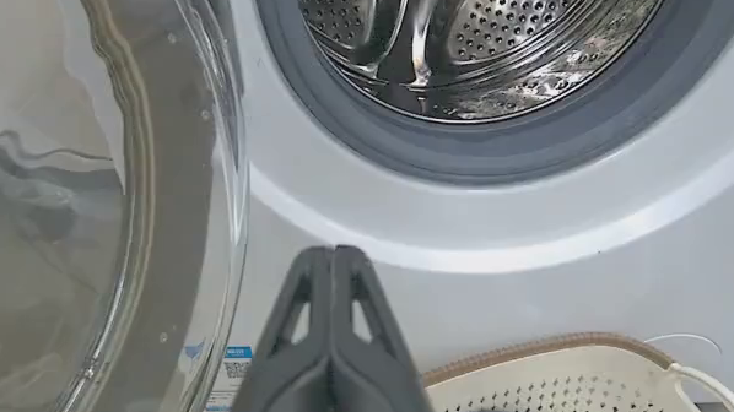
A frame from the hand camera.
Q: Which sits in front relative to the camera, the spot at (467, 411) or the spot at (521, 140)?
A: the spot at (521, 140)
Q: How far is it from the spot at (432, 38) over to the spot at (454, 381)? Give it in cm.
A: 47.7 centimeters
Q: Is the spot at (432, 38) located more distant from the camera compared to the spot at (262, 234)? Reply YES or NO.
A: YES
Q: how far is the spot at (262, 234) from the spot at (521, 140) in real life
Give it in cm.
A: 22.8 centimeters
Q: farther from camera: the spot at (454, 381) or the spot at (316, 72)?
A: the spot at (454, 381)
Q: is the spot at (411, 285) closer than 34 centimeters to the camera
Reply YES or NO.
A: NO
